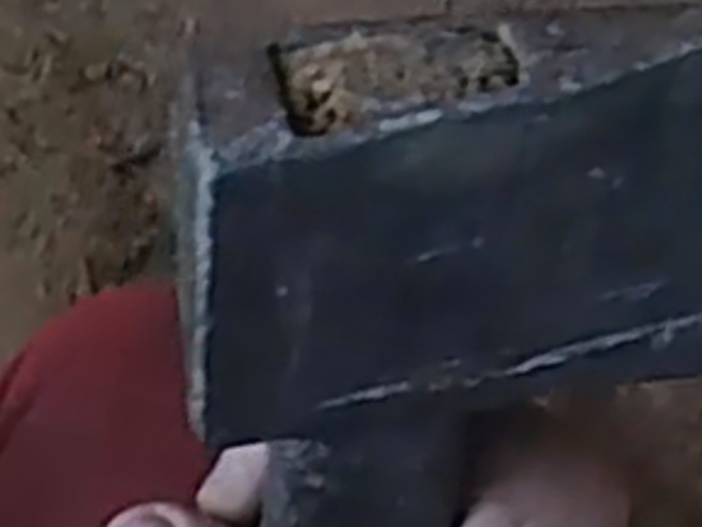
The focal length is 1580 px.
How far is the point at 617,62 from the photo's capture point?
0.230 metres

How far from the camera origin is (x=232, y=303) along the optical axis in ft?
0.769

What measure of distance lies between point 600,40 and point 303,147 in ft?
0.162

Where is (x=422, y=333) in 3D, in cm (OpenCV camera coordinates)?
(1.1, 1.1, 24.9)

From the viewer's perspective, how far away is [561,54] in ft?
0.762

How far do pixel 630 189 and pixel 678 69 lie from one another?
2.1 centimetres

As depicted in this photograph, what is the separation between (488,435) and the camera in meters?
0.286

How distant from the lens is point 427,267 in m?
0.240

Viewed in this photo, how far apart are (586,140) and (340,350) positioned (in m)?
0.050

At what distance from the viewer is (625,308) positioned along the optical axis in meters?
0.262

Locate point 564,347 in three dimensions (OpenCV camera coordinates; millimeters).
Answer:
(36, 14, 264)

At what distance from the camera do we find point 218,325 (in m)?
0.235

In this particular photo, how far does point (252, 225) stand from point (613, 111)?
2.19 inches

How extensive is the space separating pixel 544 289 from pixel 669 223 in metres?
0.023

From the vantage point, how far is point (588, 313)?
259 mm

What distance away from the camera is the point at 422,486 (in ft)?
0.919

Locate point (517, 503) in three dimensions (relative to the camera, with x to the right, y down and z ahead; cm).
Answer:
(3.1, 4.4, 28.9)

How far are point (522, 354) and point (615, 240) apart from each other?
2.5 centimetres
